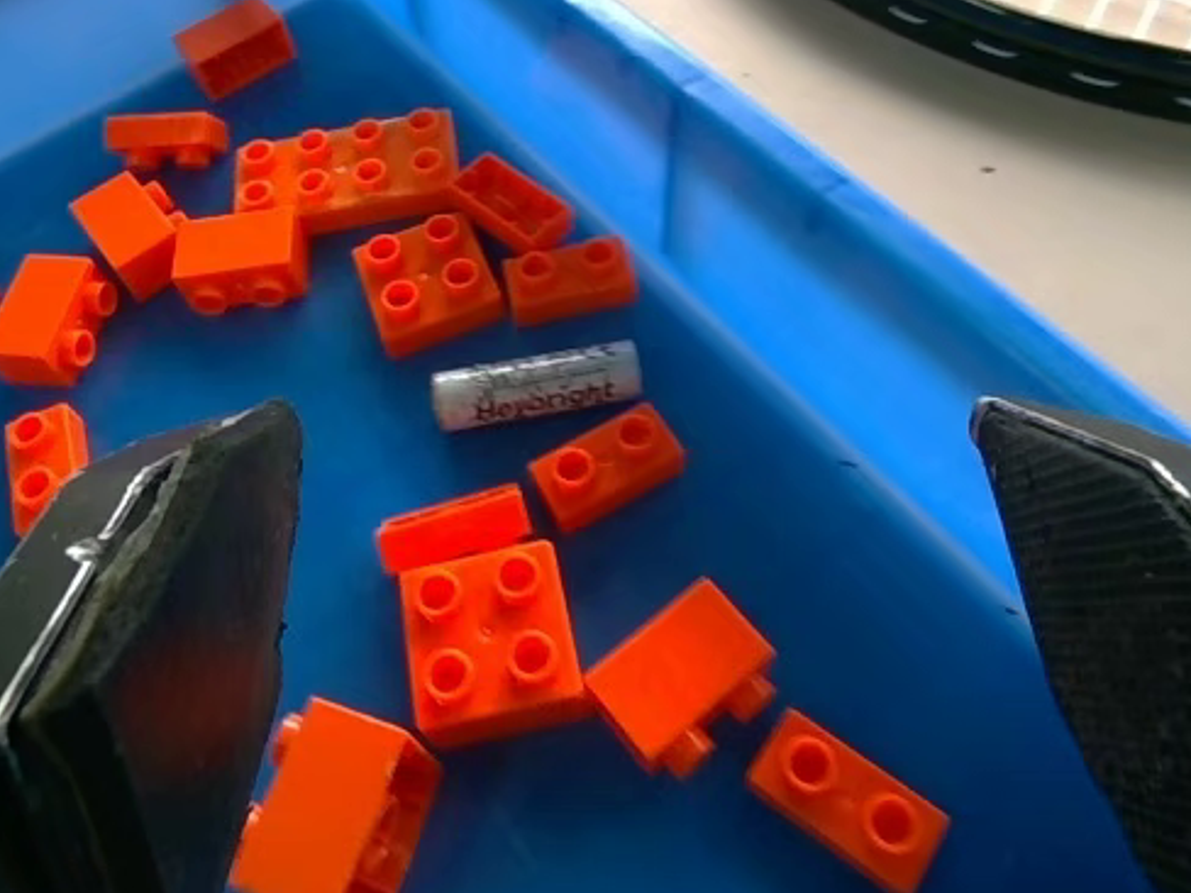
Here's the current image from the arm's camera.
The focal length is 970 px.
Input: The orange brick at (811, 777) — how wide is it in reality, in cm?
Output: 1.4 cm
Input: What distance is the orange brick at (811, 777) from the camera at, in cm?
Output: About 15.3 cm from the camera.
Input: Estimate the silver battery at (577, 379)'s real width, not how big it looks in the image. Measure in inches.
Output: 0.5 in or so.
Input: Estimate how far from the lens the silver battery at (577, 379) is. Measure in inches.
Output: 8.1 in from the camera.
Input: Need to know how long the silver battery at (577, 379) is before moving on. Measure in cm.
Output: 4.4 cm.
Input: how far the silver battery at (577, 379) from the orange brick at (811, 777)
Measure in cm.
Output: 8.7 cm or so.
